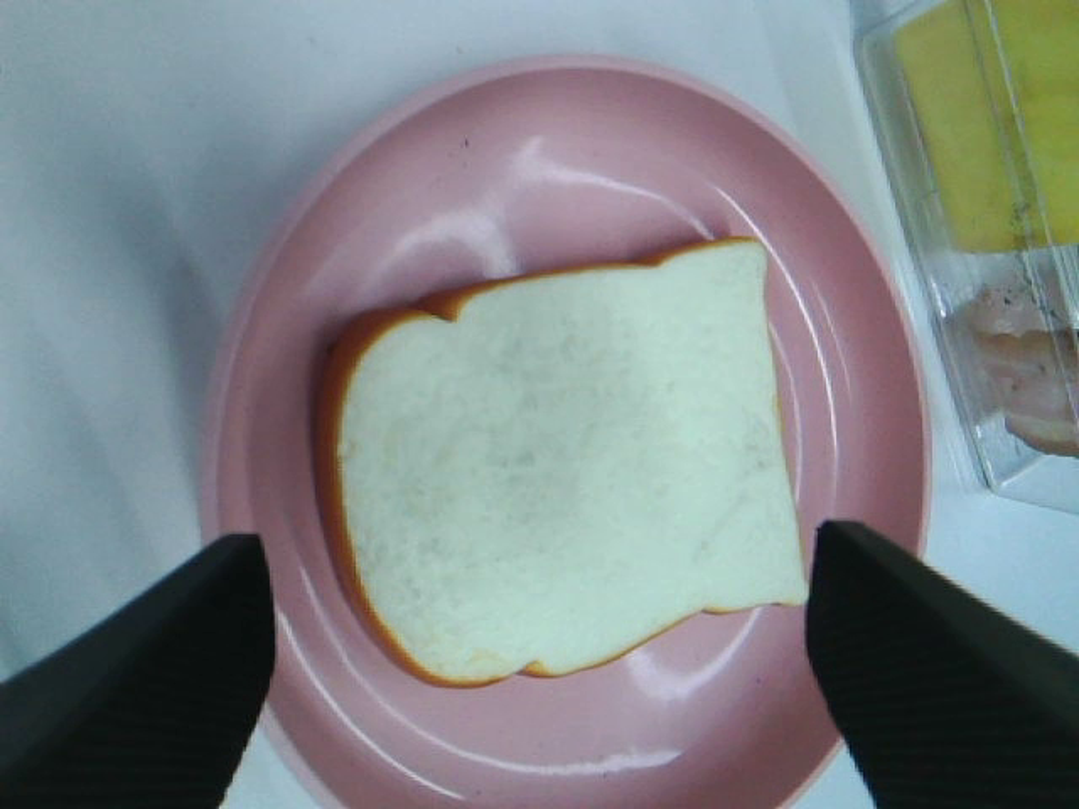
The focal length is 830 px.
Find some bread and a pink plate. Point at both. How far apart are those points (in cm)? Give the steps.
Bread: at (552, 467), depth ≈ 20.6 cm
Pink plate: at (533, 164), depth ≈ 22.5 cm
Difference across the image ≈ 8.0 cm
Depth difference = 22.5 − 20.6 = 1.9 cm
Distance = √(difference across the image² + depth difference²) = √(8.0² + 1.9²) = 8.2 cm
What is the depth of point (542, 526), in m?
0.204
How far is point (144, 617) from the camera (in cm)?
9.2
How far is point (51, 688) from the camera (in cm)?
7.9
